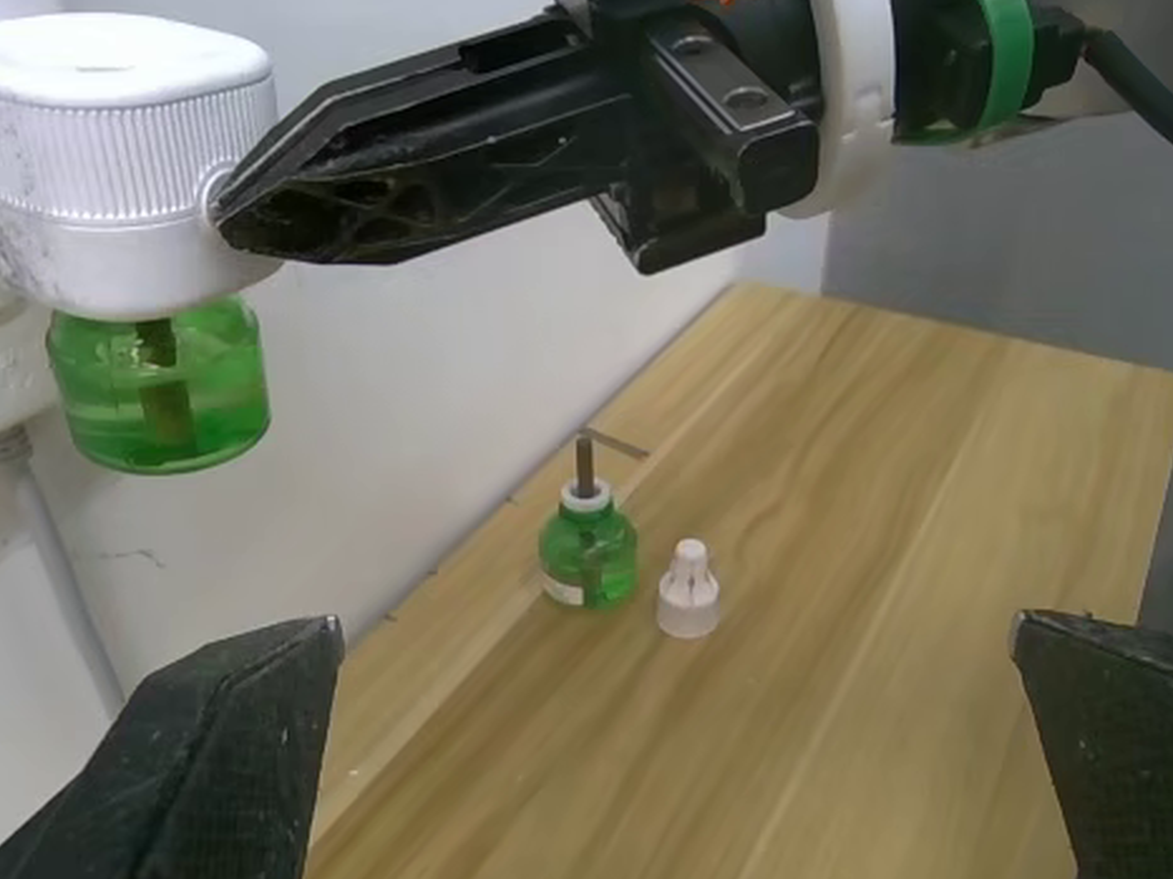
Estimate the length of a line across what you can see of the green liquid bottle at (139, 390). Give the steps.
Physical size ≈ 4.0 cm
Opposite edges: (60, 398), (263, 380)
Apparent size = √((263 - 60)² + (398 - 380)²) = 204 px
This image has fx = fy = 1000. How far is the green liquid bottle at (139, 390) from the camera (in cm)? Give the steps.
Depth = focal length × physical size / apparent size = 1000 × 4.0 / 204 = 19.6 cm
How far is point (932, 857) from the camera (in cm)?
34.6
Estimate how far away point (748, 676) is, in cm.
41.9
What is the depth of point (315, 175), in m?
0.16
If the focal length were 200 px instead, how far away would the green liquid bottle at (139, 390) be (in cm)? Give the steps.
Depth = focal length × physical size / apparent size = 200 × 4.0 / 204 = 3.9 cm
